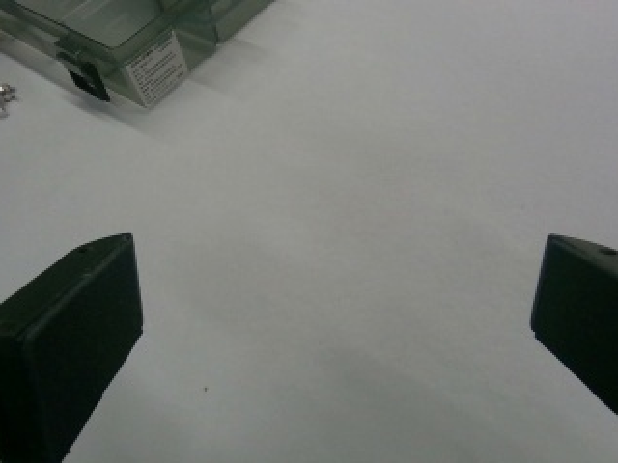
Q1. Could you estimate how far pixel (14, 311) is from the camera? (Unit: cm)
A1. 6.0 cm

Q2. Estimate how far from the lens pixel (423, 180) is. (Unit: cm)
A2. 20.0 cm

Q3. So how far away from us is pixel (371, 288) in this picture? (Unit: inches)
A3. 6.9 in

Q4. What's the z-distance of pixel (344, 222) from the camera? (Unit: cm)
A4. 19.2 cm

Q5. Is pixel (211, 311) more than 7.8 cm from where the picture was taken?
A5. Yes

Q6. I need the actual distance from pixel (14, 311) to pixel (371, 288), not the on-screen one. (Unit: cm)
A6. 13.5 cm

